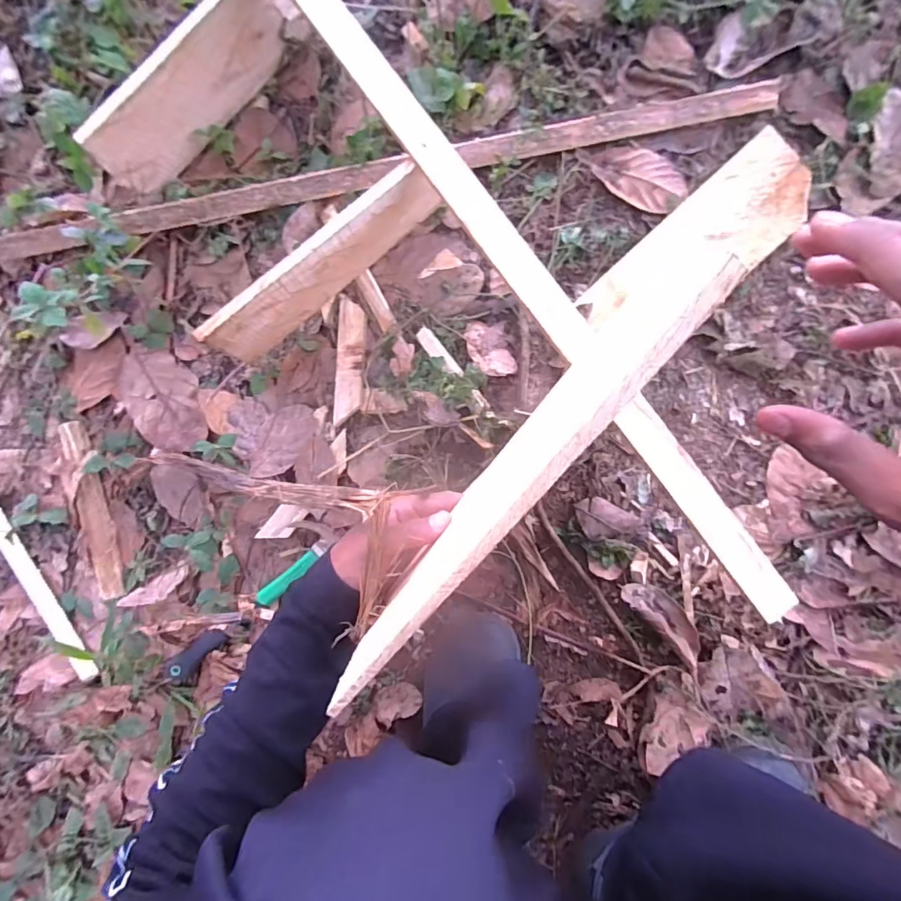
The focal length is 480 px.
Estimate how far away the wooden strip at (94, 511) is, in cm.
61.4
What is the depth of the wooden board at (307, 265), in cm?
53.7
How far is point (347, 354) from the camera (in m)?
0.588
